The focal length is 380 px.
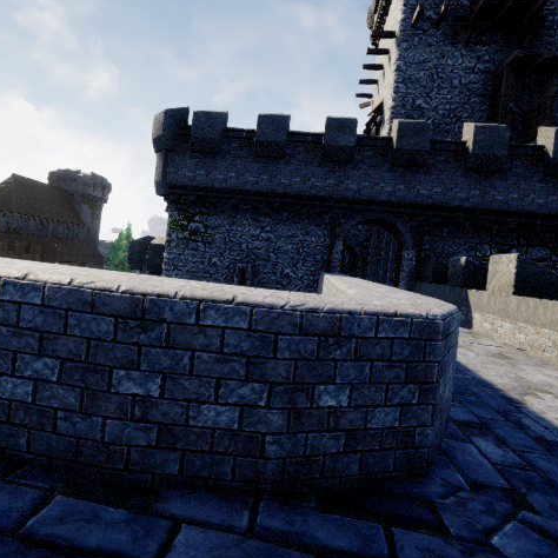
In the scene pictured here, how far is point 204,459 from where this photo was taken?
1.99m

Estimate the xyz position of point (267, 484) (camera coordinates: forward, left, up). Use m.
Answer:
(2.04, 0.07, -1.07)

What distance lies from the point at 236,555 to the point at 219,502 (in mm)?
350

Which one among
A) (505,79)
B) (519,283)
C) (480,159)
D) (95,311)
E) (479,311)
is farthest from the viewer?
(505,79)

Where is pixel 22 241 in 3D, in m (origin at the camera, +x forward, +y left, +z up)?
(41.65, 29.91, 4.38)

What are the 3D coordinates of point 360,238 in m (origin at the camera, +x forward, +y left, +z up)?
(34.95, -7.33, 3.82)

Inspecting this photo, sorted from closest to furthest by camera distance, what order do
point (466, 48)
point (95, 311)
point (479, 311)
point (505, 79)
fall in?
point (95, 311), point (479, 311), point (505, 79), point (466, 48)

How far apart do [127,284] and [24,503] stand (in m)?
1.10

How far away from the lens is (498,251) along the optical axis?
1682 centimetres

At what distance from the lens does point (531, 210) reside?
16200 mm

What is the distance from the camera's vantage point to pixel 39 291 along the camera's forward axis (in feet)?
6.37

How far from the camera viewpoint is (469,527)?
2.05 m

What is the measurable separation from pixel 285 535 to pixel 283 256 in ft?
52.3

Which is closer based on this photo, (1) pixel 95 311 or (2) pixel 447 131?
(1) pixel 95 311

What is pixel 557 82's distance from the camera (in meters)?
18.4

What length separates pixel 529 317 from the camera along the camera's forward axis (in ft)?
26.2

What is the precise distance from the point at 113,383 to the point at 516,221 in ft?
59.6

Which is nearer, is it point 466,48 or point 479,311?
point 479,311

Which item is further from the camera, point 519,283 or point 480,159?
point 480,159

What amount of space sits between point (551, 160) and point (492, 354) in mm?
12646

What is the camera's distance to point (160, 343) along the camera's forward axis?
6.35ft

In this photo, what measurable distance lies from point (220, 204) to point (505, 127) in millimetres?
12376

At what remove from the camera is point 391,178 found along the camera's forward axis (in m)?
16.6
